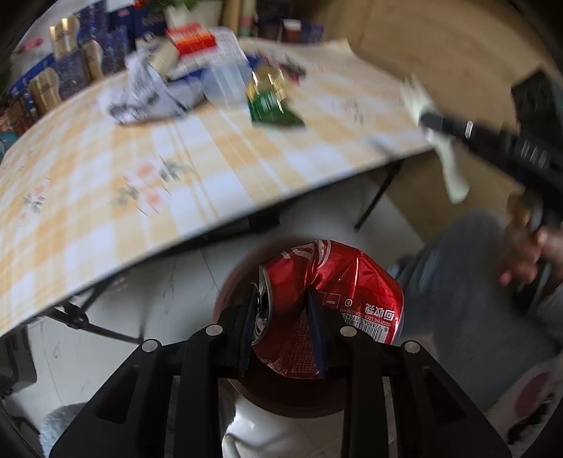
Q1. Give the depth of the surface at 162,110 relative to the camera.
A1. 7.0 in.

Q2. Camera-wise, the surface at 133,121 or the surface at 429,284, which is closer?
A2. The surface at 133,121.

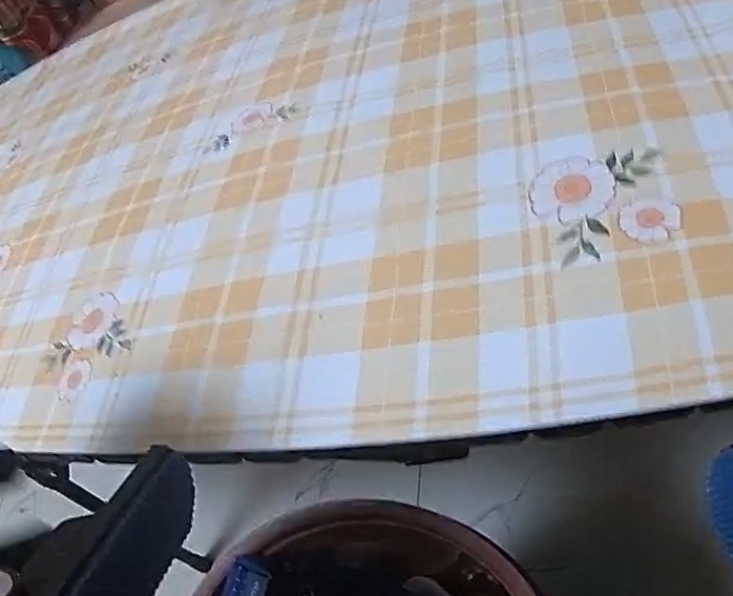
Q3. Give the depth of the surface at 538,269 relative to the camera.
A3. 9.9 in.

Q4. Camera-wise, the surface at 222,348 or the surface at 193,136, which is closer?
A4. The surface at 222,348.

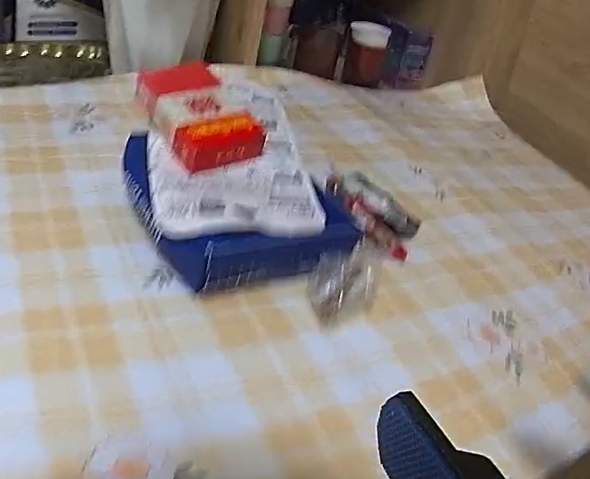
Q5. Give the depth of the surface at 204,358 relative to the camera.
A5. 11.2 in.

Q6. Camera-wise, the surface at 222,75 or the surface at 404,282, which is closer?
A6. The surface at 404,282.

